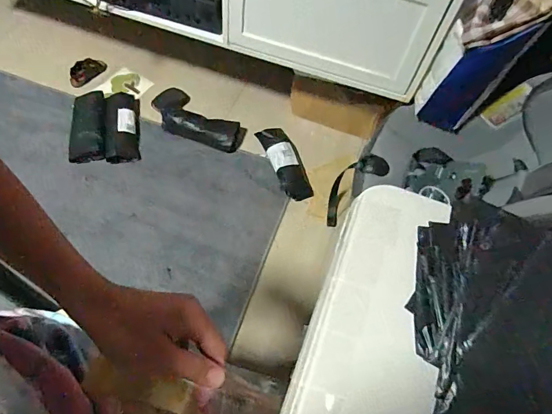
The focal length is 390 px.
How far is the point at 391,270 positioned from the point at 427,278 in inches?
1.30

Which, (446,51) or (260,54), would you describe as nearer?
(446,51)

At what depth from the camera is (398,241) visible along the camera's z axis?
1.301ft

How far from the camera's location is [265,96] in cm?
150.0

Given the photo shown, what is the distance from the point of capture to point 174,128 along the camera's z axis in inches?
54.48

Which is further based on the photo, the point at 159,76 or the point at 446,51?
the point at 159,76

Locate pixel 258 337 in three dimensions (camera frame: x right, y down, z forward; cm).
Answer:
(-4.7, 34.4, 102.7)

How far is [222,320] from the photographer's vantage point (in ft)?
3.468

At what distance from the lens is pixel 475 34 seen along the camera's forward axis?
87.9cm

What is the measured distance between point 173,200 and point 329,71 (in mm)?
646

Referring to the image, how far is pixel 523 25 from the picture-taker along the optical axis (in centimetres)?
83.4

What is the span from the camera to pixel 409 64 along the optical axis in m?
1.056

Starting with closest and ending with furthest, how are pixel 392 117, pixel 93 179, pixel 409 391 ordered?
pixel 409 391
pixel 392 117
pixel 93 179

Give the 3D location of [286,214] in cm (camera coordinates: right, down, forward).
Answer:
(3.4, 2.4, 126.1)

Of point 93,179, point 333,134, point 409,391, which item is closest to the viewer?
point 409,391

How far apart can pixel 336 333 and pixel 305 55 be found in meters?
0.978

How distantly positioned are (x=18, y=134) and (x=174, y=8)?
0.688m

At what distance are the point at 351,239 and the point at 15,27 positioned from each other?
6.039 ft

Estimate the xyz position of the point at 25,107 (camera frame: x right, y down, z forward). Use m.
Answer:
(-0.900, -0.357, 1.379)

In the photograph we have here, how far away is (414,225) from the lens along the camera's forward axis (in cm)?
40.6

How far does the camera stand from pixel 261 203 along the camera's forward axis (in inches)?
50.61

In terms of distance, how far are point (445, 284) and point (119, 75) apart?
1.483m

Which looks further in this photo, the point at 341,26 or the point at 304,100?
the point at 304,100
